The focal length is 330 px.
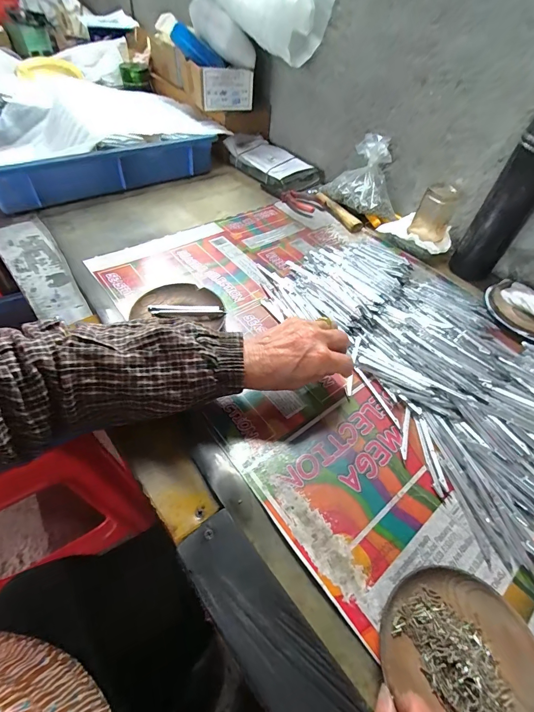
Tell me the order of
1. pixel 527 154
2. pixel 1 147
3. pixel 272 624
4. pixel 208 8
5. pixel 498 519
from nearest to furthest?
pixel 272 624
pixel 498 519
pixel 527 154
pixel 208 8
pixel 1 147

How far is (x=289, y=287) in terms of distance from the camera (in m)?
0.48

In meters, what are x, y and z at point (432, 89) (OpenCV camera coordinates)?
(0.254, -0.410, 0.505)

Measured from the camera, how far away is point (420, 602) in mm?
251

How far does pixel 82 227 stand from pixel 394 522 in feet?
1.98

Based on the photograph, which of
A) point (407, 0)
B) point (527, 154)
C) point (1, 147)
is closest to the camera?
point (527, 154)

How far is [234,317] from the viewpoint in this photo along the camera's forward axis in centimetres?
44.1

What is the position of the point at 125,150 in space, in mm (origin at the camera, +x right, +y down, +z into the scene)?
(-246, -358, 573)

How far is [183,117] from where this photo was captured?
2.466 ft

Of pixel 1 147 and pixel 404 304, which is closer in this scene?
pixel 404 304

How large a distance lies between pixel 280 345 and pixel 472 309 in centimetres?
33.0

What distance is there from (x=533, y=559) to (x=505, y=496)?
0.05m

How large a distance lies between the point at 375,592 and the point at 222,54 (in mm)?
860

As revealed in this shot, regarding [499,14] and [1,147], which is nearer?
[499,14]

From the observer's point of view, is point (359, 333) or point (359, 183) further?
point (359, 183)

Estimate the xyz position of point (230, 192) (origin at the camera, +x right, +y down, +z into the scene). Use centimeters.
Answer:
(-7.3, -33.3, 66.8)

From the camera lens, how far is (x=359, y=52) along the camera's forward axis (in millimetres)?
565

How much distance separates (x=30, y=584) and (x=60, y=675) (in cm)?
14.3

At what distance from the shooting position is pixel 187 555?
25.8 cm

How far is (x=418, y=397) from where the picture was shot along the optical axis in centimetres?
37.1

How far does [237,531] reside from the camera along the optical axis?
0.27 m

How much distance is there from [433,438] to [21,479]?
0.55 metres

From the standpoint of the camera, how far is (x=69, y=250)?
0.51m
